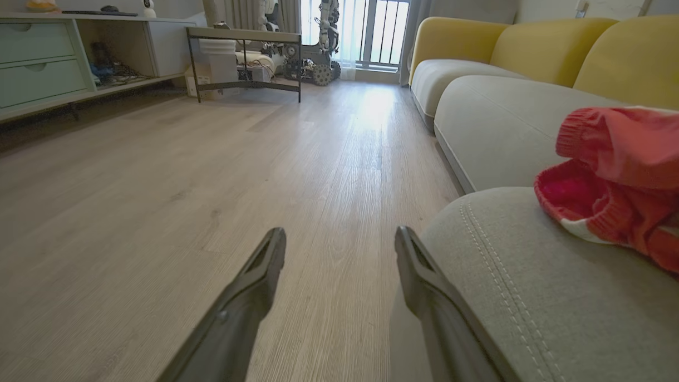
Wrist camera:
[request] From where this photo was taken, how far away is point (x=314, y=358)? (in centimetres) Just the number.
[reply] 47.0
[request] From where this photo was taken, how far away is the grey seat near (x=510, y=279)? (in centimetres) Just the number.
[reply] 19.5
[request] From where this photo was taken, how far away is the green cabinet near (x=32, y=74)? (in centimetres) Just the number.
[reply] 108.0
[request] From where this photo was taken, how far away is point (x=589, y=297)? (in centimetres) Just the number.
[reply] 16.4
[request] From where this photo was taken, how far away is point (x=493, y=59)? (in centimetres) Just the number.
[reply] 222.6
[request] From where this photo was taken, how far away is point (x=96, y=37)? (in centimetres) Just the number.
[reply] 166.9
